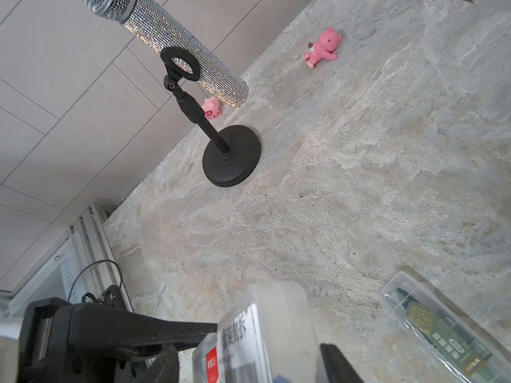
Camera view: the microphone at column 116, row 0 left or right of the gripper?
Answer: left
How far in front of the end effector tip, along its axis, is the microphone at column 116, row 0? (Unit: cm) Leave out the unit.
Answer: 25.7
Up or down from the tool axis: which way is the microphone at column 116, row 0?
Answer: up
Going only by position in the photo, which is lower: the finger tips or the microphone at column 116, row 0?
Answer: the finger tips
